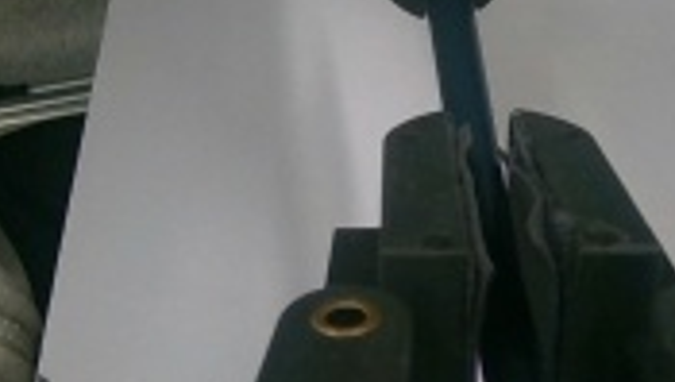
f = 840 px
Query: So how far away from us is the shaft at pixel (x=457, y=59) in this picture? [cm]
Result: 11.8 cm
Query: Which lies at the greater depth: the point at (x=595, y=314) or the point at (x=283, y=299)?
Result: The point at (x=283, y=299)
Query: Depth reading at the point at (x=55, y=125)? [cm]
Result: 40.1 cm
